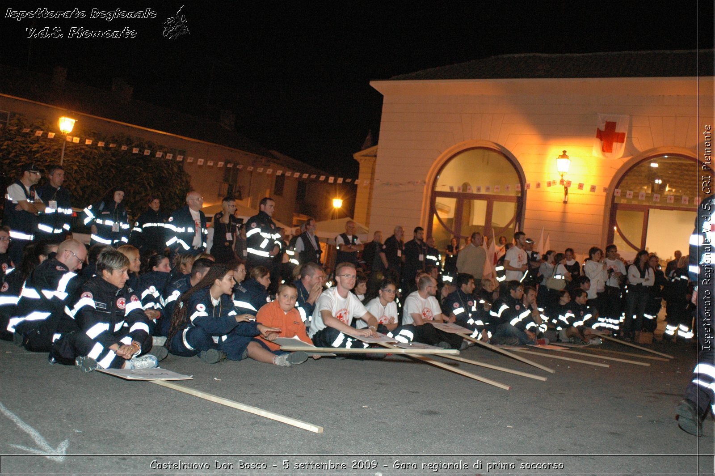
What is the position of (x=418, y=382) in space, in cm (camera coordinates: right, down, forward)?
(64, 153, 658)

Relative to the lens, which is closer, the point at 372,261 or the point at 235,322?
the point at 235,322

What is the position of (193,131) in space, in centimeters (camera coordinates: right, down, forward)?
(-1028, -666, 3912)

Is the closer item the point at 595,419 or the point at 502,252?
the point at 595,419

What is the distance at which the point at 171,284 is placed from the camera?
25.1 feet

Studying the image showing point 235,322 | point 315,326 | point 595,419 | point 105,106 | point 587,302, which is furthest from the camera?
point 105,106

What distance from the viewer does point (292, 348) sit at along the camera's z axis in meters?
6.17

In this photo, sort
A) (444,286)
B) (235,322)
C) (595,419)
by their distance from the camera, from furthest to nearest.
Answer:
(444,286), (235,322), (595,419)

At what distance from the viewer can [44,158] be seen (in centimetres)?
2686

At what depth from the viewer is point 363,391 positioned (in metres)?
5.94

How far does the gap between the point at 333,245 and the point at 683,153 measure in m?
9.45

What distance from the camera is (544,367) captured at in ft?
25.3

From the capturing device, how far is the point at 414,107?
17.3m

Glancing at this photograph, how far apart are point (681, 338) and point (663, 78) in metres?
5.85

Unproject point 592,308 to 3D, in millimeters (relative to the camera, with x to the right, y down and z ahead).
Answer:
(4498, 1357, 11938)

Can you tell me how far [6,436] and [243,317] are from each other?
2985 mm

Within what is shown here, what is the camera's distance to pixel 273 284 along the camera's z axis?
424 inches

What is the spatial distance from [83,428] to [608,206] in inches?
533

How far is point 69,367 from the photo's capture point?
19.1 feet

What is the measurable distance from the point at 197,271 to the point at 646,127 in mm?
11715

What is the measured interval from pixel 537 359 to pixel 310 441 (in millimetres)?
5605

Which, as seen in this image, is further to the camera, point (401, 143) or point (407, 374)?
point (401, 143)

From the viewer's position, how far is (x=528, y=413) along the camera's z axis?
557 centimetres
